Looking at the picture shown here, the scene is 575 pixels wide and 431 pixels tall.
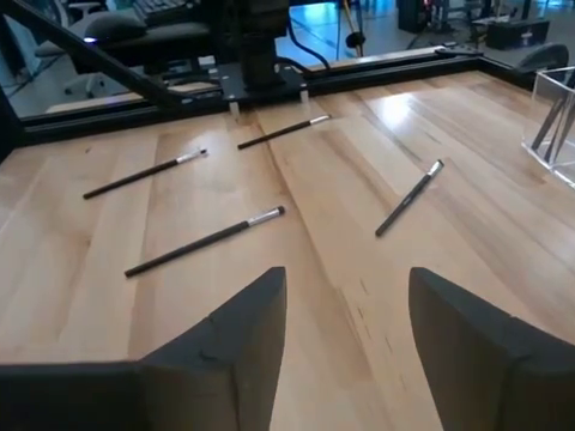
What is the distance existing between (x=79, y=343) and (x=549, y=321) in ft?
0.985

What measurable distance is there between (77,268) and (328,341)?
0.714 feet

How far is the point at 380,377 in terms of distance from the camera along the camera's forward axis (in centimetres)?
21.4

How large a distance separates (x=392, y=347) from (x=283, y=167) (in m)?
0.249

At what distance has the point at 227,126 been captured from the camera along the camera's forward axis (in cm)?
54.0

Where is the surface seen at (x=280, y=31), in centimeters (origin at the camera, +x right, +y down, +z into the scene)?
(-0.8, -26.2, 55.5)

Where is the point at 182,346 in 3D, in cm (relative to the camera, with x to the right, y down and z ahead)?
(-1.6, 2.1, 6.3)

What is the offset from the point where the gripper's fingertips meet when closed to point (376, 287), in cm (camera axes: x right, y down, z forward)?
(4.5, 3.2, 16.0)

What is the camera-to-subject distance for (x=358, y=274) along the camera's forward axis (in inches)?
11.08

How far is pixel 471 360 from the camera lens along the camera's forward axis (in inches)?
2.79

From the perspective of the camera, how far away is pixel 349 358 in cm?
22.7

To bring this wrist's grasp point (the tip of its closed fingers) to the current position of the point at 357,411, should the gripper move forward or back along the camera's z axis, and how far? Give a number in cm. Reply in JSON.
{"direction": "forward", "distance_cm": 9.3}

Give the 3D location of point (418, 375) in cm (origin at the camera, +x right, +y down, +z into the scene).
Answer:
(7.4, 9.0, 21.2)

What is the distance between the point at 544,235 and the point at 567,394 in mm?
293

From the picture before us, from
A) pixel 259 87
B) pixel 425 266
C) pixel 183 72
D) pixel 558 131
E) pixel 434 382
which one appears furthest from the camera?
pixel 183 72

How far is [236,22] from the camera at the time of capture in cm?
53.3

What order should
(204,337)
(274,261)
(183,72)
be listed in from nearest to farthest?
(204,337), (274,261), (183,72)

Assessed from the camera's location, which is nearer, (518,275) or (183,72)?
(518,275)

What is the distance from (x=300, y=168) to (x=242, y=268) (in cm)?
15.9

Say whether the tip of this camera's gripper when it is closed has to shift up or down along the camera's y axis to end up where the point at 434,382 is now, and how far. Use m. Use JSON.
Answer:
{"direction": "down", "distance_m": 0.020}

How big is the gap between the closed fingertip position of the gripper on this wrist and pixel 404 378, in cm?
13.5

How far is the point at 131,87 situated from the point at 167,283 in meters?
0.359

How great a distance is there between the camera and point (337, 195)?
0.370 meters

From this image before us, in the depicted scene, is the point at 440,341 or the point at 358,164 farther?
the point at 358,164

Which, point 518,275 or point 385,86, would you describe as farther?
point 385,86

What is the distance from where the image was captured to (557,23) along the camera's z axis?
3.666 m

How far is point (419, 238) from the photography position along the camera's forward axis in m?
0.305
